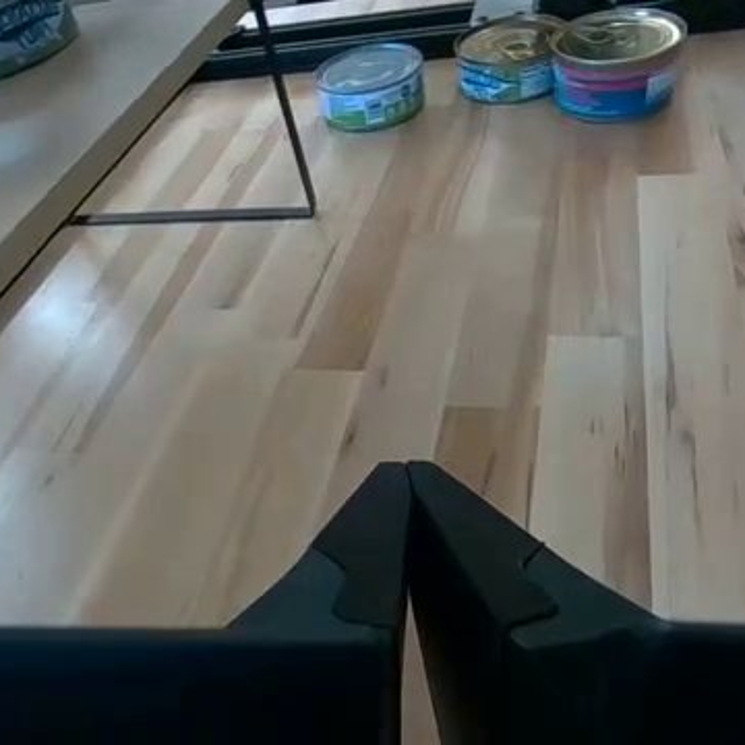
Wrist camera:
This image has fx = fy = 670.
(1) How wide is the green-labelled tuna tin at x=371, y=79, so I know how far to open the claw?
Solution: 3.0 inches.
